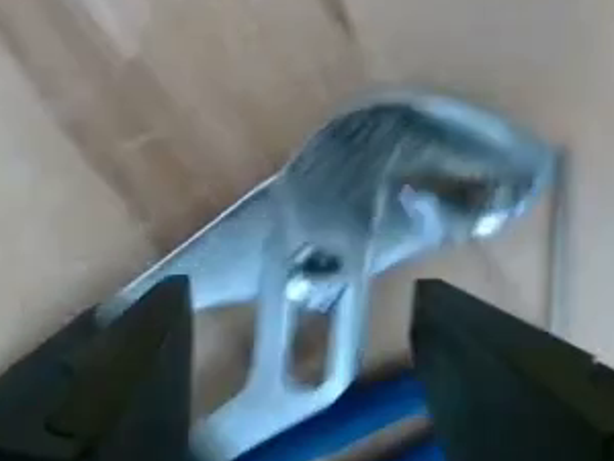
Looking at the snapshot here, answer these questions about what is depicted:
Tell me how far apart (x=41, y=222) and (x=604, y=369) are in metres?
0.110

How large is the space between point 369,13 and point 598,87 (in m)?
0.046

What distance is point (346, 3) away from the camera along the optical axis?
12.6cm

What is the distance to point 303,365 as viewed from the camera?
0.472 ft

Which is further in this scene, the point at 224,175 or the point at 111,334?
the point at 224,175

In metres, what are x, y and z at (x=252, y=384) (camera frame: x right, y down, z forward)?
(-0.012, 0.032, 0.142)

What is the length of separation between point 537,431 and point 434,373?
27 millimetres

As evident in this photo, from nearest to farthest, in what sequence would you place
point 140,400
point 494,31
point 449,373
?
point 140,400, point 449,373, point 494,31

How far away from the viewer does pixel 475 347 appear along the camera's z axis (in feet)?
0.278

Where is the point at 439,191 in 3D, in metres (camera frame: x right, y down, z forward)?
(0.025, -0.008, 0.130)

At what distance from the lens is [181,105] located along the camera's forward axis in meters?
0.132

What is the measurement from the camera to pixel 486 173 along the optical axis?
0.429 feet

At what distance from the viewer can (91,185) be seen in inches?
5.36

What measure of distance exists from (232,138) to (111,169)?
2.6cm

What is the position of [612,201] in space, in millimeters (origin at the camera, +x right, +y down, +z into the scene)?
(60, -6, 137)

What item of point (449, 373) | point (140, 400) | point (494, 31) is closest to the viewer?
point (140, 400)

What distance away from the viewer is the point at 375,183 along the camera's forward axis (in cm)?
13.0

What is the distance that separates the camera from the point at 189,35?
0.418 ft

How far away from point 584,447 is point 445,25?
0.086 m

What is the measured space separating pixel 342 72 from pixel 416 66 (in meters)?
0.014

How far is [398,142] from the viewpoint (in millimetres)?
129

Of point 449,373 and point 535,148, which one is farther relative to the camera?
point 535,148
